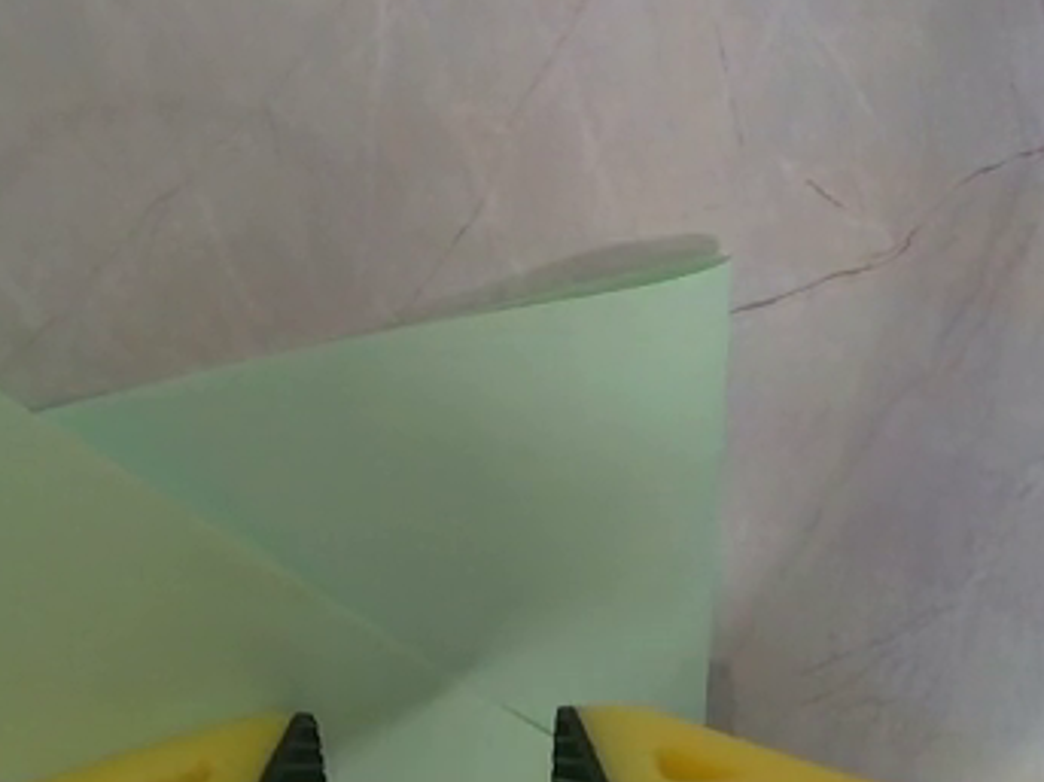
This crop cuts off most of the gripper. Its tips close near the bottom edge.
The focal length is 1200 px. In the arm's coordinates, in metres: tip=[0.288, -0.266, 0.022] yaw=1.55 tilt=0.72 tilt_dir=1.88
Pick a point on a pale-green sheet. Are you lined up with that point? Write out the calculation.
Pale-green sheet: at (375, 464)
Where the gripper would land, going straight down: (377, 731)
Offset right in the picture ~ 0.000 m
Offset up in the picture ~ 0.023 m
Picture right, in the arm's axes = (cos(yaw), sin(yaw)) = (cos(1.55), sin(1.55)) = (0.021, 1.000)
Picture up, in the arm's axes = (-sin(yaw), cos(yaw)) = (-1.000, 0.021)
Move = offset right * picture right + offset up * picture up = 0.000 * (0.021, 1.000) + 0.023 * (-1.000, 0.021) = (-0.023, 0.000) m
Goal = tip + move = (0.288, -0.266) + (-0.023, 0.000) = (0.265, -0.266) m
Distance to move = sqrt((-0.023)**2 + 0.000**2) = 0.023 m
Lined up (within 0.02 m)? 0.023 >= 0.02, so no
